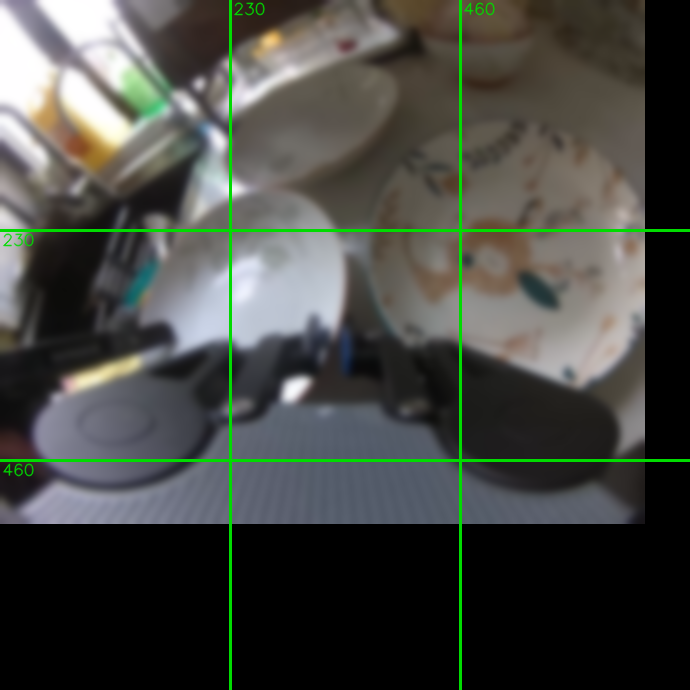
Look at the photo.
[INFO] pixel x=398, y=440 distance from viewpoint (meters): 0.046
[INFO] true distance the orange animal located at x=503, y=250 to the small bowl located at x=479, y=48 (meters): 0.170
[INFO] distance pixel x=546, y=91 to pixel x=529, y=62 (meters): 0.067
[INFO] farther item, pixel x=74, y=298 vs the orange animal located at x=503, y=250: pixel x=74, y=298
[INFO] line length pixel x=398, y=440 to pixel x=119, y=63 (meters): 0.703
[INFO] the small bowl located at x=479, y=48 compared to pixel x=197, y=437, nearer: pixel x=197, y=437
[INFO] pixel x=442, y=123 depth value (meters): 0.243
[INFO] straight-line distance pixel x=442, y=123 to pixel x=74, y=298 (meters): 0.979
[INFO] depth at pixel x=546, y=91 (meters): 0.212
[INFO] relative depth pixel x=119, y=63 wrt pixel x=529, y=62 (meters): 0.166
